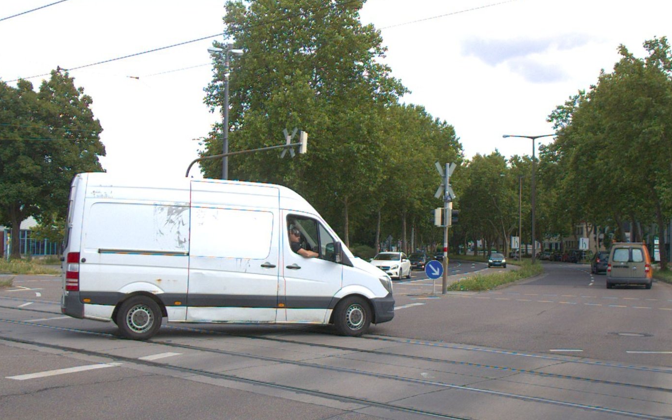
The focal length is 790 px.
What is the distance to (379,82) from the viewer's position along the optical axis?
162 ft

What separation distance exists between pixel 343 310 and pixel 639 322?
7.07 m

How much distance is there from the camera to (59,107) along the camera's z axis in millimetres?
54974

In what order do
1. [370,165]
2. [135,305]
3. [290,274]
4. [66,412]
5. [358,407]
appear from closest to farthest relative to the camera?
[66,412], [358,407], [135,305], [290,274], [370,165]

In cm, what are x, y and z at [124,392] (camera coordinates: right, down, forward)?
(-213, 176, 785)

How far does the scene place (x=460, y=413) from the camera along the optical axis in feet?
24.3

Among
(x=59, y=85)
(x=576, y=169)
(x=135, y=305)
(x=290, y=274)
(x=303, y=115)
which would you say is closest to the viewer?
(x=135, y=305)

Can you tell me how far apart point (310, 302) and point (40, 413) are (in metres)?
7.03

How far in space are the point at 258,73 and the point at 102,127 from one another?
16180 millimetres

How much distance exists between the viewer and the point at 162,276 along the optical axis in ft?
41.4

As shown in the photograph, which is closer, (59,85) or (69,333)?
(69,333)

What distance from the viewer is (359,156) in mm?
46530

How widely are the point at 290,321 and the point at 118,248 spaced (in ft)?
10.1

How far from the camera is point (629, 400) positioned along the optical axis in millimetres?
8164

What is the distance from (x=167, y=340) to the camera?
40.9 ft

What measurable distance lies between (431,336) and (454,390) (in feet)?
16.2

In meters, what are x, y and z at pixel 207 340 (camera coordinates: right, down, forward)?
(-2.07, 1.99, 12.54)

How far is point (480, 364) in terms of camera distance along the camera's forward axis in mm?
10588

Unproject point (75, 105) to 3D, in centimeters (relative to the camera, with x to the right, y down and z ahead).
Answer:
(-1900, -727, 5737)

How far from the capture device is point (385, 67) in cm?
5113

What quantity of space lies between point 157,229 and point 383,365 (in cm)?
456

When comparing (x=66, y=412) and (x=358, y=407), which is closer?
(x=66, y=412)

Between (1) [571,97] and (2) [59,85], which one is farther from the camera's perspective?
(1) [571,97]
